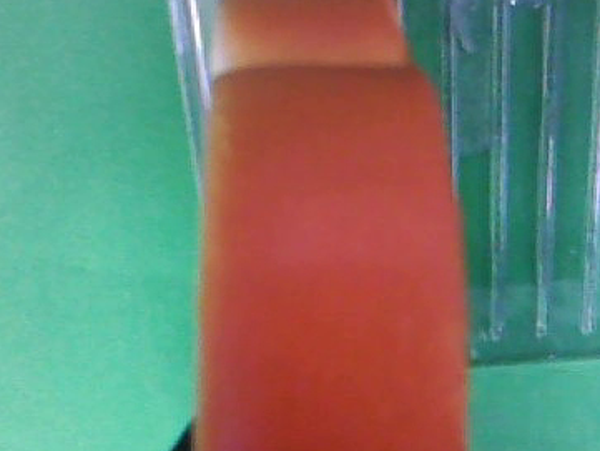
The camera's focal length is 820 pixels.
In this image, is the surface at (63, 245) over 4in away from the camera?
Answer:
yes
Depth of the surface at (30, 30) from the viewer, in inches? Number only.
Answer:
7.0
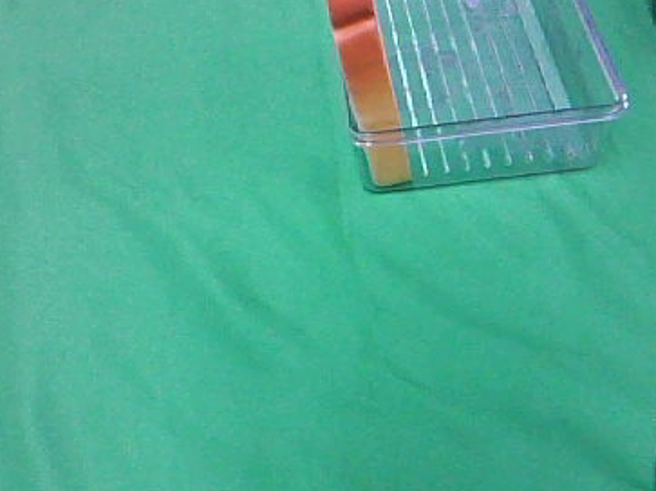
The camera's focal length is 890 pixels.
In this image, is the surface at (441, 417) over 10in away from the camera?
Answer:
yes
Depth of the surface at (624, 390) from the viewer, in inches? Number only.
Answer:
15.3
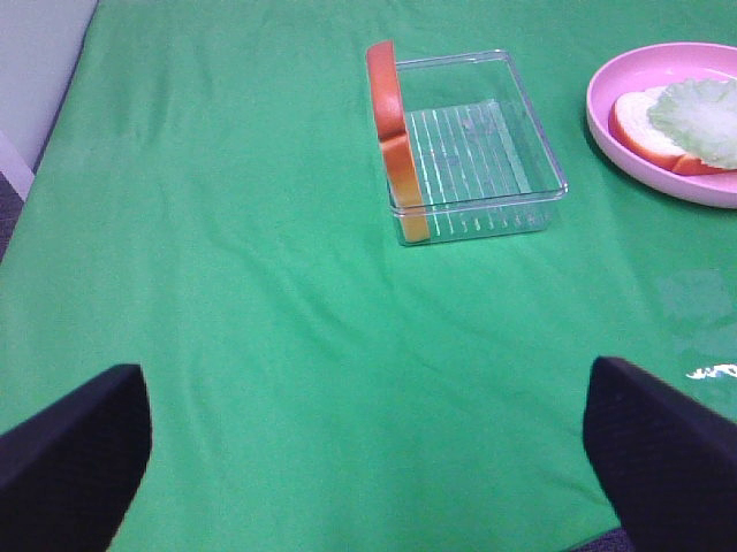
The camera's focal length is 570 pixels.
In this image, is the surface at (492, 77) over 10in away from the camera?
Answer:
yes
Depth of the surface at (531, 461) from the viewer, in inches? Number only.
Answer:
13.7
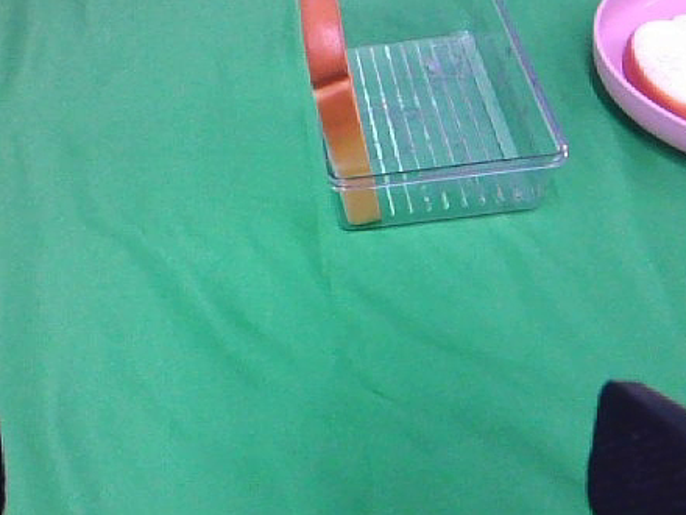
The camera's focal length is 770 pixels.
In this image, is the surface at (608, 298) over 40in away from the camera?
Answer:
no
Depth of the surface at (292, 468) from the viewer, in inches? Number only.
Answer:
14.6
